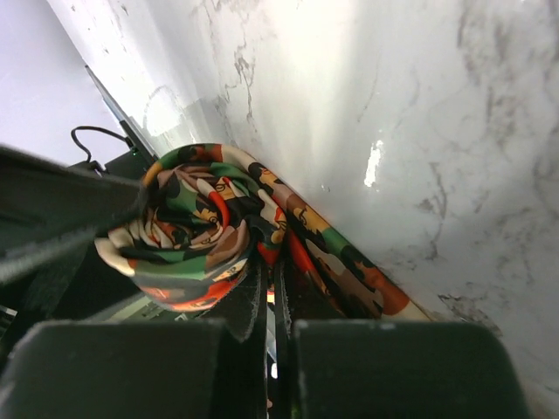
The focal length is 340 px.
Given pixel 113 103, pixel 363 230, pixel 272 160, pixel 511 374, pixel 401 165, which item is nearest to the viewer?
pixel 511 374

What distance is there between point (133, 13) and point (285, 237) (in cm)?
12.7

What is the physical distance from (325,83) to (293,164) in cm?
3.7

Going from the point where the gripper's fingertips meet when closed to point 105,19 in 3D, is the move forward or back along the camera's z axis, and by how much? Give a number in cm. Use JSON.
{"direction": "forward", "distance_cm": 7.3}

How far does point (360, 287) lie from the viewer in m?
0.09

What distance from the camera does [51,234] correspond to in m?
0.12

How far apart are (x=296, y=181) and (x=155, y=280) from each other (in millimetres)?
58

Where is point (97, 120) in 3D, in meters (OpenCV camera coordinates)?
(-0.417, -0.209, 0.783)

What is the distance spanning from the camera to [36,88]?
0.67 m

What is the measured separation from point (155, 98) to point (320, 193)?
0.18 m

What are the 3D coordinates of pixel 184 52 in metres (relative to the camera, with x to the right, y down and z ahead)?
(-0.034, -0.058, 0.125)

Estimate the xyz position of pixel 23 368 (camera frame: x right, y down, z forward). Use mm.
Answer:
(-24, 15, 32)

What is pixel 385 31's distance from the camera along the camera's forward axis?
0.05 m

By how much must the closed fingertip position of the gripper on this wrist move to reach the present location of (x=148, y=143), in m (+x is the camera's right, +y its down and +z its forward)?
(-0.173, -0.111, 0.312)

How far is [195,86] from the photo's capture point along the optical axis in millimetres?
138

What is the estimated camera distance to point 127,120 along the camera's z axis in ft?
1.73

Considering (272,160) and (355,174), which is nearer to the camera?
(355,174)

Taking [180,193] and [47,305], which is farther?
[47,305]

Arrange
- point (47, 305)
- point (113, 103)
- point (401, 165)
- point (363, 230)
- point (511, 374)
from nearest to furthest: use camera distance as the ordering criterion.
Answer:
point (511, 374)
point (401, 165)
point (363, 230)
point (47, 305)
point (113, 103)

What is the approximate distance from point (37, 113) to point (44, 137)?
56 mm

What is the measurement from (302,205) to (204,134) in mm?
85

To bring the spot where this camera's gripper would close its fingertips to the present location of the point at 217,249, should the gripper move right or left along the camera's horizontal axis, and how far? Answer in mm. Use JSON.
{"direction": "left", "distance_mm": 19}

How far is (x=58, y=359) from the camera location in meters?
0.03

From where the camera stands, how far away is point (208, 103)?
13.6 centimetres

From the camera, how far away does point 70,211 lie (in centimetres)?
12.0

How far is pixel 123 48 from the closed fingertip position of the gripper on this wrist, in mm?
178

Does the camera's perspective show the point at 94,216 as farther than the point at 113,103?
No
